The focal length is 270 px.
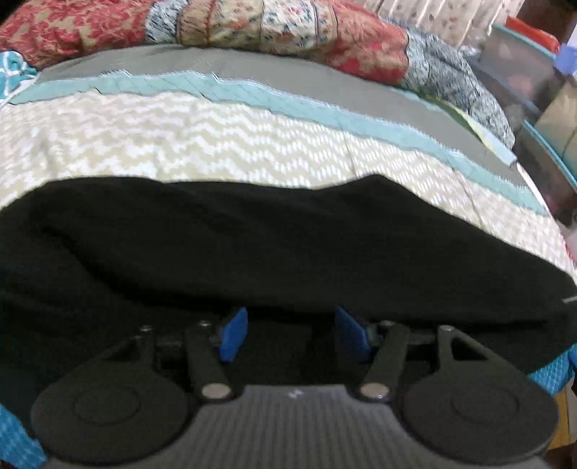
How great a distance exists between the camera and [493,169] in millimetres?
511

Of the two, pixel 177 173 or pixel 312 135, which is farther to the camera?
pixel 312 135

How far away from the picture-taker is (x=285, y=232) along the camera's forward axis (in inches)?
7.12

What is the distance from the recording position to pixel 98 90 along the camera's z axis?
0.947ft

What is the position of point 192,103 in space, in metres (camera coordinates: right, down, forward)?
(-0.142, -0.198, 0.311)

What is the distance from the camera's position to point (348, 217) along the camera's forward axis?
211mm

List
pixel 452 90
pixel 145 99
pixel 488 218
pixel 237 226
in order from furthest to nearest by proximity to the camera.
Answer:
pixel 452 90 → pixel 488 218 → pixel 145 99 → pixel 237 226

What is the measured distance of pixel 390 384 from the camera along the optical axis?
0.199 ft

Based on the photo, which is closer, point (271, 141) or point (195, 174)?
point (195, 174)

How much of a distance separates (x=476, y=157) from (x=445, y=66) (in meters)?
0.351

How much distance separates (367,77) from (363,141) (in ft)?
1.126

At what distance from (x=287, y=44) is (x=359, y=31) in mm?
178

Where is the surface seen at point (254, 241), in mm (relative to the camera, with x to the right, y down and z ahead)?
(-26, -4, 168)

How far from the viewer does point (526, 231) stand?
388 millimetres

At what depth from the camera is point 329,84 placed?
0.477 meters

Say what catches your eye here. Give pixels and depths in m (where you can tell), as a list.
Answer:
- patchwork quilt [273,32]: 0.449 m
- black pants [273,248]
- chevron cover [202,144]: 0.266 m

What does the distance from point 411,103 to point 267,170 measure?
528 millimetres

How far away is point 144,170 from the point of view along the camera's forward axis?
0.214 m
